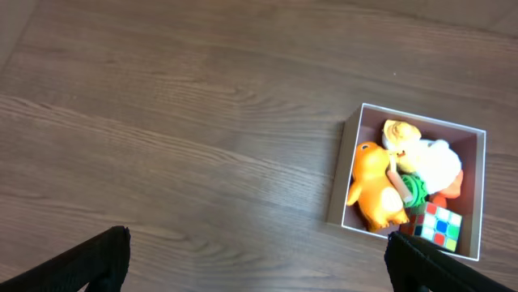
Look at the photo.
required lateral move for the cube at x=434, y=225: Right
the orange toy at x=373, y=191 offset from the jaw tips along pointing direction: 0.265 metres
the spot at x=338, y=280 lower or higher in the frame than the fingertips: Lower
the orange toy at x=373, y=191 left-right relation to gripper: Right
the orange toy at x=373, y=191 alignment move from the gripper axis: Right: 0.176 metres; down: 0.168 metres
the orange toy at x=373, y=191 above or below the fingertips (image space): Above
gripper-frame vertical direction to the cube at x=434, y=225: Down
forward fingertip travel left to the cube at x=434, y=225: 0.232 metres
